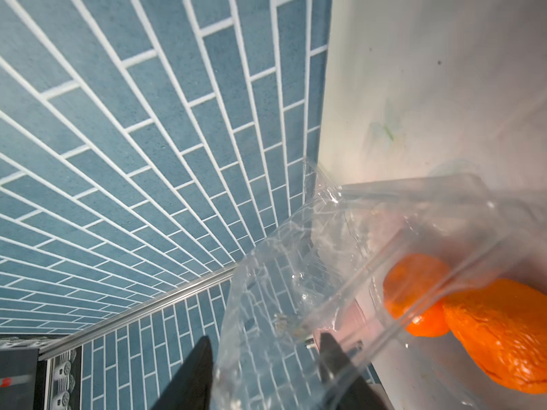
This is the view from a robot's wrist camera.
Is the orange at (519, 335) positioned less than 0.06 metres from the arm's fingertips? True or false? False.
